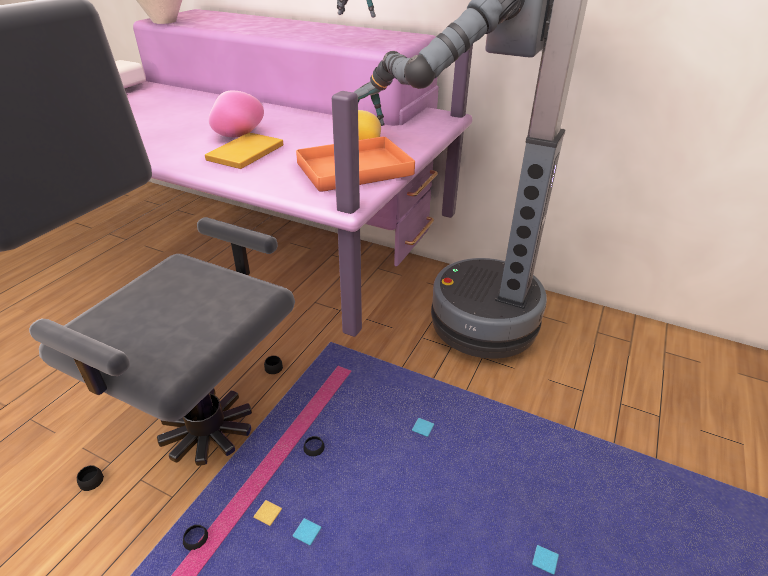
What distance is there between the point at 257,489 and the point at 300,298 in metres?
0.967

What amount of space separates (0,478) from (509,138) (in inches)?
84.34

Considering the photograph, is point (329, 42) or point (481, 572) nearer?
point (481, 572)

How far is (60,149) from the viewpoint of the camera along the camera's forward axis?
1.231 meters

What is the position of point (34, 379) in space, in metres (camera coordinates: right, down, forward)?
(-1.304, 0.341, 1.934)

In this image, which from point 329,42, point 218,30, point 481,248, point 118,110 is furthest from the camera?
point 481,248

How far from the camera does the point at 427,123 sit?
6.243ft

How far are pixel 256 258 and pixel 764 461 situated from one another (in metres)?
2.210

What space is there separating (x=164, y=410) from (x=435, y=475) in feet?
2.770

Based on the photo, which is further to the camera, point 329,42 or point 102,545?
point 329,42

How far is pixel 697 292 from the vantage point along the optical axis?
2.111 m

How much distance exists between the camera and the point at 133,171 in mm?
1417

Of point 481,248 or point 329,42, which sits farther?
point 481,248

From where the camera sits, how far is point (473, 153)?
2.223 m

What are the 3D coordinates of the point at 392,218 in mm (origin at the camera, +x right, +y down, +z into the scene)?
(35, -282, 2107)

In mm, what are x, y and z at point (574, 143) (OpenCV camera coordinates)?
(740, -562, 2015)

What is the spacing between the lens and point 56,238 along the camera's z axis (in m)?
2.737

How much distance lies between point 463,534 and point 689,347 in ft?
4.260

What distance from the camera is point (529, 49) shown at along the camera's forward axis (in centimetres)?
144.9

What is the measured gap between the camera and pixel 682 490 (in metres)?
1.578

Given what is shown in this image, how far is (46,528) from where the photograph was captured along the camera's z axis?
147.7 cm

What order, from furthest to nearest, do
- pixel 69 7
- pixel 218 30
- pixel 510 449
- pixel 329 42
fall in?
pixel 218 30, pixel 329 42, pixel 510 449, pixel 69 7

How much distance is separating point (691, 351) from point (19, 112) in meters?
2.349
